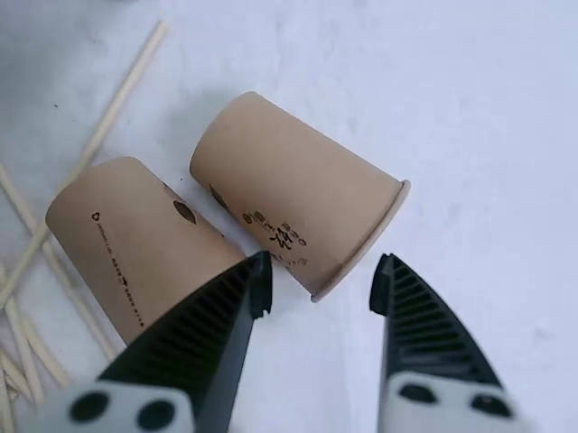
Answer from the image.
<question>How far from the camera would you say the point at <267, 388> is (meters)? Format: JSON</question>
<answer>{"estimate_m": 0.235}</answer>
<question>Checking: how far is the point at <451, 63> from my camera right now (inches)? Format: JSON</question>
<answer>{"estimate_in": 9.2}</answer>
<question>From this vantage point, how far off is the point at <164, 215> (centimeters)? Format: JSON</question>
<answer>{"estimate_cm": 18.0}</answer>
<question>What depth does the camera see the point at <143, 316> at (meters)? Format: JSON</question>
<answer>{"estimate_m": 0.166}</answer>
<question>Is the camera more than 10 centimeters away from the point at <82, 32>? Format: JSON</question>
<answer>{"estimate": true}</answer>
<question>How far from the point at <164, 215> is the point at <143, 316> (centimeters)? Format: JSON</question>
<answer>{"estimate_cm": 4.3}</answer>
